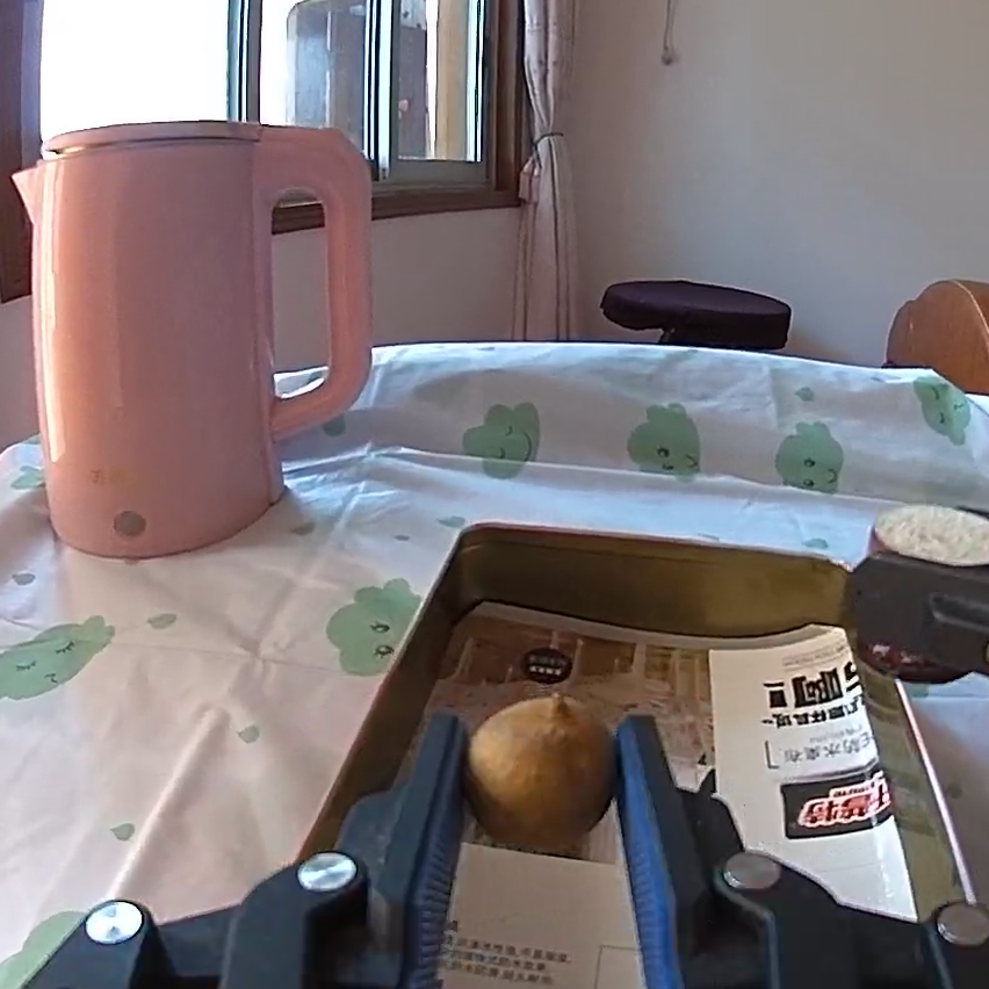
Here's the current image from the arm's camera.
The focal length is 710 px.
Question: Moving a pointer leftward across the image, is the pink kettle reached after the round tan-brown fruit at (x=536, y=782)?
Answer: Yes

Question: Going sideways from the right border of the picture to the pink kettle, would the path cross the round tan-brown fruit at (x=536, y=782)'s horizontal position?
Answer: Yes

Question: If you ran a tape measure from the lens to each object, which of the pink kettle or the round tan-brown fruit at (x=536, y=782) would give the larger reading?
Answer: The pink kettle

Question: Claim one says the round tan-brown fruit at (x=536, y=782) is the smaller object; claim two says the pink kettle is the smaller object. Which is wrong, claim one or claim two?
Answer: Claim two

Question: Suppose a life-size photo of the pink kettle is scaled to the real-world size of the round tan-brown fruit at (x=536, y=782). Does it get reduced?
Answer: Yes

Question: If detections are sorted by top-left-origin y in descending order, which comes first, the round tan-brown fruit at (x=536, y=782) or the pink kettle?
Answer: The round tan-brown fruit

